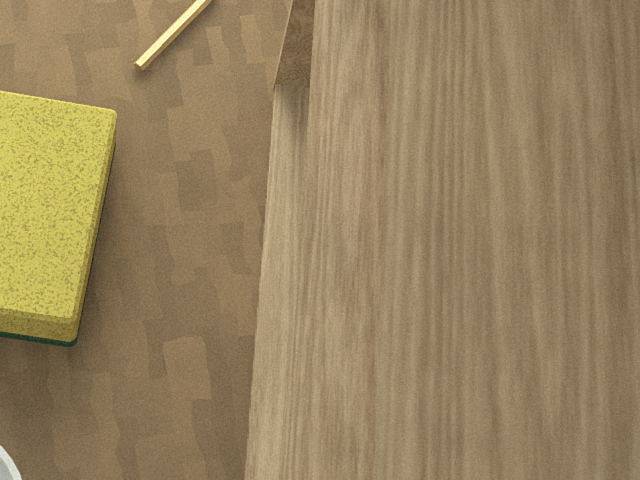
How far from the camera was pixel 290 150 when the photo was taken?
72.0 centimetres

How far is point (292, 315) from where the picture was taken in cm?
67.9

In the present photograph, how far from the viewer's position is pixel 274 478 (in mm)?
642

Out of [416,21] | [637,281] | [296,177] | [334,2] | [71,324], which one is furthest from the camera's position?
[296,177]

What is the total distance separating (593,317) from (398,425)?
0.052m

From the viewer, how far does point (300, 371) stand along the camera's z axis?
0.481 m

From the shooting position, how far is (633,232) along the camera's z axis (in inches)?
12.65

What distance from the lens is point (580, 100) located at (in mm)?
335

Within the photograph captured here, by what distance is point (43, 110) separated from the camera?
681mm

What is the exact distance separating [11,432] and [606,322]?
39.3cm

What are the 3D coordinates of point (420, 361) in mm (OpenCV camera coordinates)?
(21, 26, 299)

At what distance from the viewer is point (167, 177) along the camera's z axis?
0.710 meters

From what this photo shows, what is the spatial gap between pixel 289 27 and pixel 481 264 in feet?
1.304

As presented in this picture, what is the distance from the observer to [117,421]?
2.133 ft

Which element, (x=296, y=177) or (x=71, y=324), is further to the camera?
(x=296, y=177)

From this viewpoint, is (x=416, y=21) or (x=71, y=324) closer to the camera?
(x=416, y=21)

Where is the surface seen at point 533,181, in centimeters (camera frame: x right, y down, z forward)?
(4.9, -1.3, 32.3)

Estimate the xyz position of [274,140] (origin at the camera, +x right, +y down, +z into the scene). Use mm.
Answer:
(-23, -51, 721)

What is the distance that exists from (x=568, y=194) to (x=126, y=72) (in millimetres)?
446

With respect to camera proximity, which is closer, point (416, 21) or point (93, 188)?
point (416, 21)

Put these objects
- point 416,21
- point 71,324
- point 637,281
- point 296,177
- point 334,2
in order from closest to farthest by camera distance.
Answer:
point 637,281
point 416,21
point 334,2
point 71,324
point 296,177

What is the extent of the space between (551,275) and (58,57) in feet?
1.540
